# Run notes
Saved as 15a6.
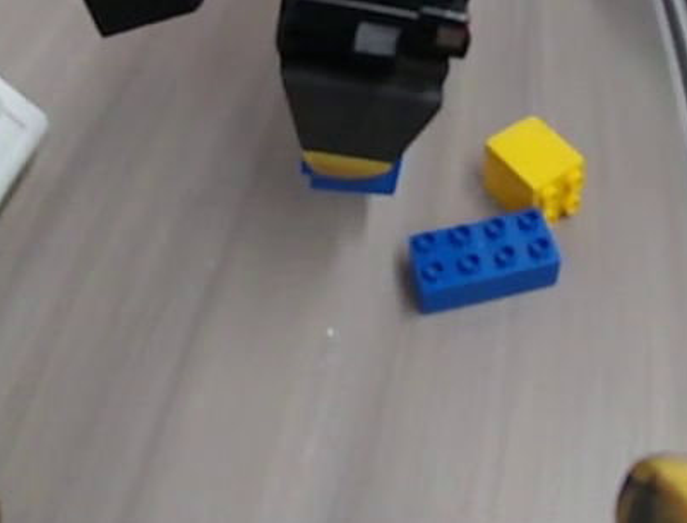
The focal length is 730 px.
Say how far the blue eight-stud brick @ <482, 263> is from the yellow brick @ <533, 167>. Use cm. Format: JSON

{"result_cm": 5.2}

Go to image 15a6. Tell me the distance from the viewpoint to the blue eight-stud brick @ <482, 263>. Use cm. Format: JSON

{"result_cm": 30.3}

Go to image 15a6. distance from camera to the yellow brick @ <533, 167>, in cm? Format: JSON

{"result_cm": 31.6}

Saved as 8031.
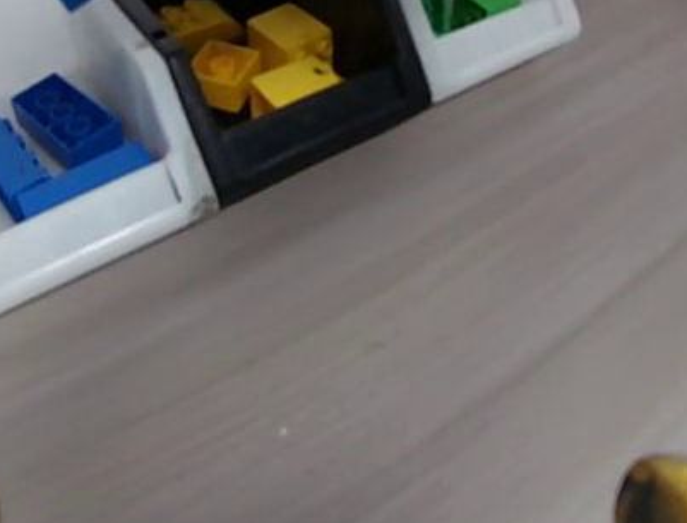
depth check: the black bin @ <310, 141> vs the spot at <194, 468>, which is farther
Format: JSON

{"result": "black bin @ <310, 141>"}

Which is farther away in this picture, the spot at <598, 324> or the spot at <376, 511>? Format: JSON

{"result": "spot at <598, 324>"}

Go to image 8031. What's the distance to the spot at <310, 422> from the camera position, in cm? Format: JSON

{"result_cm": 27.3}

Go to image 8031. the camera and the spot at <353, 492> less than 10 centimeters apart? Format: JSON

{"result": false}

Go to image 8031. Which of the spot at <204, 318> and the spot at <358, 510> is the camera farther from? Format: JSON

{"result": "spot at <204, 318>"}

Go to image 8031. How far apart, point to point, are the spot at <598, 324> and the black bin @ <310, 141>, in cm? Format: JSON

{"result_cm": 15.4}

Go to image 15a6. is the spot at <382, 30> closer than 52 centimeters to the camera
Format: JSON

{"result": true}

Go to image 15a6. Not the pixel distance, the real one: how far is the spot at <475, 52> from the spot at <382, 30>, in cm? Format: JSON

{"result_cm": 21.9}

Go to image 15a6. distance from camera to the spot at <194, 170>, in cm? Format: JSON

{"result_cm": 38.8}

